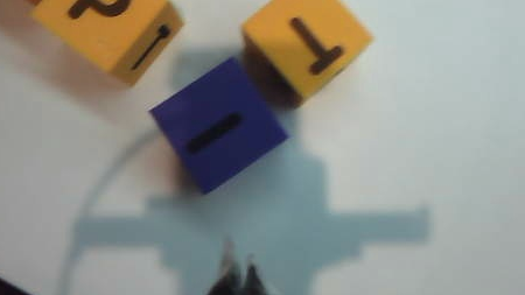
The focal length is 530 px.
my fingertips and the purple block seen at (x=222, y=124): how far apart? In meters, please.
Approx. 0.171 m.
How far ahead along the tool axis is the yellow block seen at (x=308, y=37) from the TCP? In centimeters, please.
Approx. 18.2 cm.
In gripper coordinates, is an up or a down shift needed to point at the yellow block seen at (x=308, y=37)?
Down.
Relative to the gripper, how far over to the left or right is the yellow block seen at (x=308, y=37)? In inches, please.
Right: 0.6 in.
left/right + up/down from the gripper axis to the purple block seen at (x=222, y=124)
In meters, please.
Left: 0.029 m, down: 0.079 m.
